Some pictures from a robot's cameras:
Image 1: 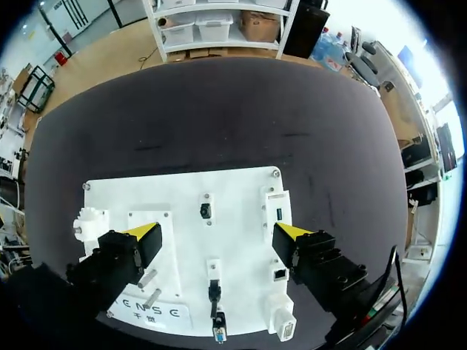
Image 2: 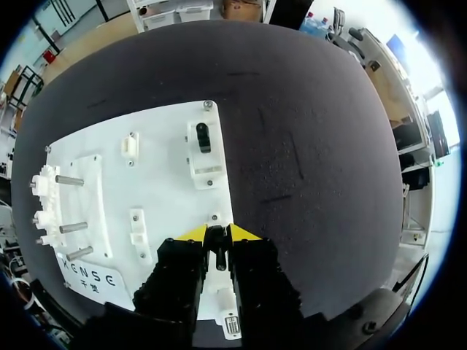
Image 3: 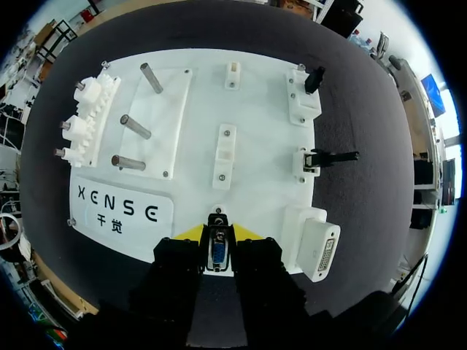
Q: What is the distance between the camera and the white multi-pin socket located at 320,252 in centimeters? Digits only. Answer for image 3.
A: 7.9
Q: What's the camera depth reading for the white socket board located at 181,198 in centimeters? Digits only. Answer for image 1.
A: 17.7
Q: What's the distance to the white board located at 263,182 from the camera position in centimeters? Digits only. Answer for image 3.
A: 13.9
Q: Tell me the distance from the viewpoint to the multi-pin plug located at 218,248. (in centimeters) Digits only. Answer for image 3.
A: 9.7
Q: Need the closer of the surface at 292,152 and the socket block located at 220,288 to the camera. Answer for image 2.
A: socket block located at 220,288
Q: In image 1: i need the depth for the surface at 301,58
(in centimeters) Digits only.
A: 110.6
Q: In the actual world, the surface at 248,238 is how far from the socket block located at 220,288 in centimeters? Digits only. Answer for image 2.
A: 8.9
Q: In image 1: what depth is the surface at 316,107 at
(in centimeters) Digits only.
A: 23.2
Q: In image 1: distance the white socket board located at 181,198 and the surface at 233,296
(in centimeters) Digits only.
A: 14.6
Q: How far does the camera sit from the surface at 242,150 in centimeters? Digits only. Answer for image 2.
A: 15.7
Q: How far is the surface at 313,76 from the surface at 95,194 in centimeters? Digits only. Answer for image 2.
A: 34.6
